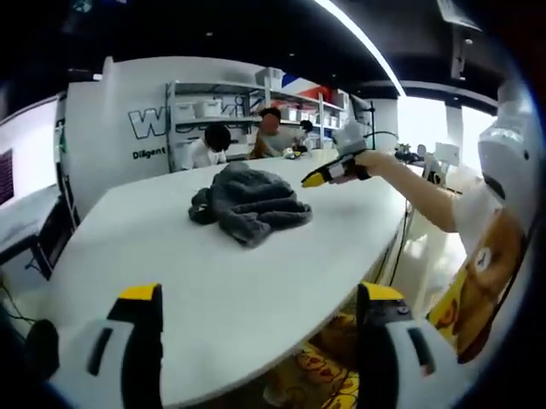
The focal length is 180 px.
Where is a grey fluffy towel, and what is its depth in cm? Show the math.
Position in the image: (247, 202)
Opposite edges: (209, 185), (294, 228)
Span in the image = √((294 − 209)² + (228 − 185)²) = 95 px
Physical span ≈ 20.7 cm
Depth = focal length × physical span / span in the image = 180 × 20.7 / 95 = 39.2 cm
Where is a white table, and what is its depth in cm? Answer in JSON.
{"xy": [213, 281], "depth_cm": 21.2}
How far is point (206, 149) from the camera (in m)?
1.56
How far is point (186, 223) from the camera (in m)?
0.37
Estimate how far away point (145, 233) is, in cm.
32.5
